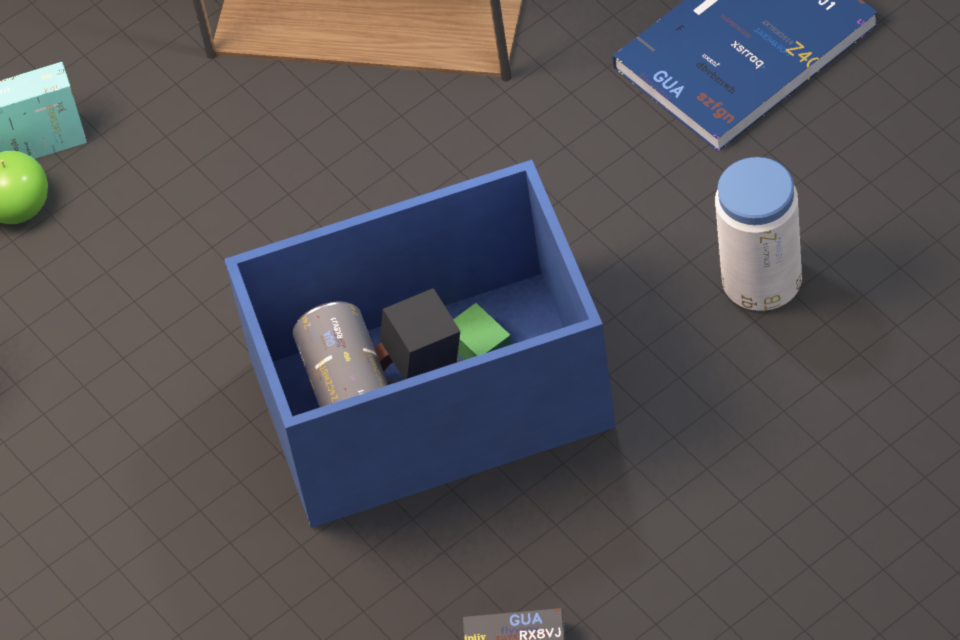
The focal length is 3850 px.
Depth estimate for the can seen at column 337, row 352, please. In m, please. 3.53
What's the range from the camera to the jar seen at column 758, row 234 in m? 3.55
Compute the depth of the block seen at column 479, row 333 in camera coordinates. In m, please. 3.63
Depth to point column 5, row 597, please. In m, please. 3.56
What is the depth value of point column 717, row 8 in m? 3.85
